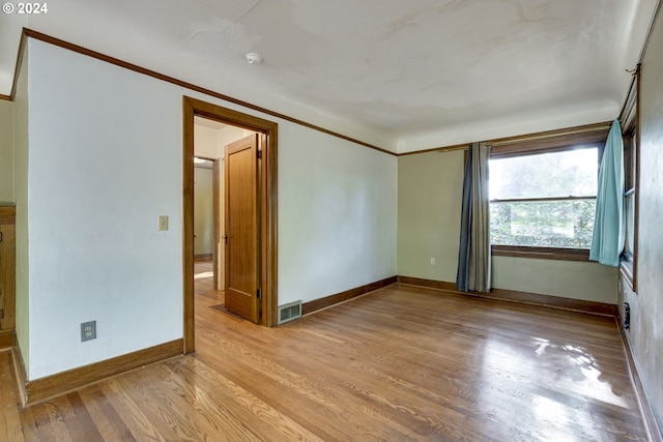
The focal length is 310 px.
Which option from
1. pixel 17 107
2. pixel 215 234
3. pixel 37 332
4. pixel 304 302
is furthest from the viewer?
pixel 215 234

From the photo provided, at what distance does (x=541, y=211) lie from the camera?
163 inches

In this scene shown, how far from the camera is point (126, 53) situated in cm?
226

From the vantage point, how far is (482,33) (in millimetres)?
2242

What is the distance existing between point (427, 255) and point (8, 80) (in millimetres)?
5240

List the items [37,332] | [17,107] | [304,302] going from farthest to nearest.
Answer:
[304,302], [17,107], [37,332]

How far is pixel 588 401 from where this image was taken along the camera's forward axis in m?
1.97

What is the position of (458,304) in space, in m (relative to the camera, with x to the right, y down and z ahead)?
(1.70, 1.12, 4.15)

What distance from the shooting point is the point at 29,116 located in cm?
189

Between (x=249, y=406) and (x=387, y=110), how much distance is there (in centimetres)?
344

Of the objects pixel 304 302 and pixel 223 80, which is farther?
pixel 304 302

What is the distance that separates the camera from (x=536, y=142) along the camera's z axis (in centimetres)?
408

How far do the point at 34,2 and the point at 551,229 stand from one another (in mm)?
5371

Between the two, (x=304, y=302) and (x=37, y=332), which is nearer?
(x=37, y=332)

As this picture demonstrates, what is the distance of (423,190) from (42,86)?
460 centimetres

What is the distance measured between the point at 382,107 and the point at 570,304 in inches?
135

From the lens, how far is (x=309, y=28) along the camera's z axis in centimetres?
218

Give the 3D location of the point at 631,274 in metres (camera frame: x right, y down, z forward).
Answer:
(2.41, 0.43, 2.49)

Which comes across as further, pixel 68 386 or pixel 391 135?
pixel 391 135

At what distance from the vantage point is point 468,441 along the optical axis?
161 centimetres

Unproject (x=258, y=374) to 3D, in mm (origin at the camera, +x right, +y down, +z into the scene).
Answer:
(-543, 1139, 2303)

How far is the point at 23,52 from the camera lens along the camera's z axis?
2.04 m

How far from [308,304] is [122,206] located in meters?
2.23
